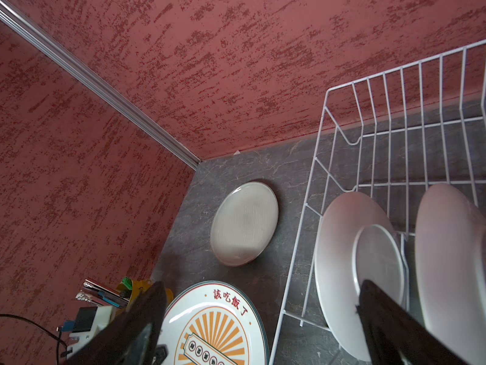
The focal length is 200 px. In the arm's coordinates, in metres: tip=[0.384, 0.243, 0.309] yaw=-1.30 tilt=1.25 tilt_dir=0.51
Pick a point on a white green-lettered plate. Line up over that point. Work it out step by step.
White green-lettered plate: at (213, 331)
Going straight down, the gripper lands at: (381, 344)
Offset right in the picture: about -0.240 m
Offset up in the picture: about 0.018 m
Picture right, in the arm's axes = (cos(yaw), sin(yaw)) = (cos(-1.30), sin(-1.30)) = (0.267, -0.964)
Picture up, in the arm's axes = (-sin(yaw), cos(yaw)) = (0.964, 0.267)
Move = offset right * picture right + offset up * picture up = -0.240 * (0.267, -0.964) + 0.018 * (0.964, 0.267) = (-0.047, 0.236) m
Target = tip + move = (0.384, 0.243) + (-0.047, 0.236) = (0.337, 0.479) m
Distance to move = sqrt((-0.047)^2 + 0.236^2) = 0.241 m
Lined up to begin with (within 0.02 m)? 0.241 >= 0.02, so no
